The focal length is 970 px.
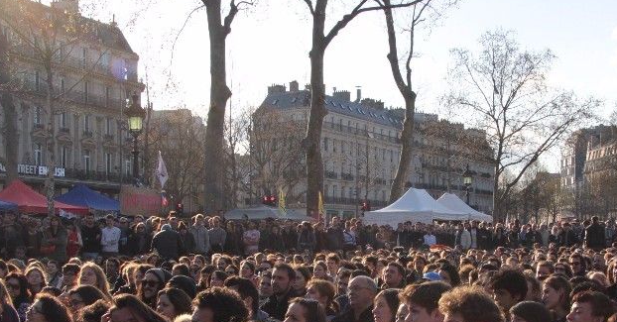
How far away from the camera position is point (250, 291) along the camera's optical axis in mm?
8566

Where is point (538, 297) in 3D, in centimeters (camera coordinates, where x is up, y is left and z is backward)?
(-129, -216, -892)

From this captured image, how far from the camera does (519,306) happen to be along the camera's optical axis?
6.29 meters

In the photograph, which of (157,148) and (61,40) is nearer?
(61,40)

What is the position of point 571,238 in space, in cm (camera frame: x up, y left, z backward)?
(-234, -796, -2867)

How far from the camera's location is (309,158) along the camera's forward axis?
27012 mm

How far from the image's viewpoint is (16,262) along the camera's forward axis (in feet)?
47.5

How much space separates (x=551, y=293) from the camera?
27.5 ft

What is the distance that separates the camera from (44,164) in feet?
217

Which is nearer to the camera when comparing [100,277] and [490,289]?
[490,289]

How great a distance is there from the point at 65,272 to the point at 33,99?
46002 millimetres

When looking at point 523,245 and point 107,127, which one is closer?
point 523,245

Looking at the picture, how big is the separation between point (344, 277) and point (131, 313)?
5.71 m

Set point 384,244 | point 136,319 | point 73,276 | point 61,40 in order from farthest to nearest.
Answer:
1. point 61,40
2. point 384,244
3. point 73,276
4. point 136,319

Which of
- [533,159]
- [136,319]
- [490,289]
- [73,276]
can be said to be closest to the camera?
[136,319]

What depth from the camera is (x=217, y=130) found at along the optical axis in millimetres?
24245

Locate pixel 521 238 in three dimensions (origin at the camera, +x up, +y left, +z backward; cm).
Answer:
(-256, -703, -3149)

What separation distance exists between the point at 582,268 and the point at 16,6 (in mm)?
18775

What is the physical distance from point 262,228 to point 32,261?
1169cm

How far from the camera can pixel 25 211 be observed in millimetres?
31118

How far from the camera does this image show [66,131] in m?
67.8

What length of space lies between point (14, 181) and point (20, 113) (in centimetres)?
2976

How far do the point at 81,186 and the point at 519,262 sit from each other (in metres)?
25.6
